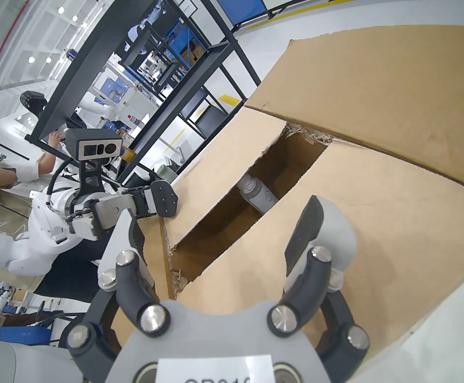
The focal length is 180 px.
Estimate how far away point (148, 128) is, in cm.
88.1
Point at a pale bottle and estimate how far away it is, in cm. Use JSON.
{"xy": [256, 194], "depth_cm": 26.2}
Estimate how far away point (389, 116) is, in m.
0.117
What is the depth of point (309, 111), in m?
0.172
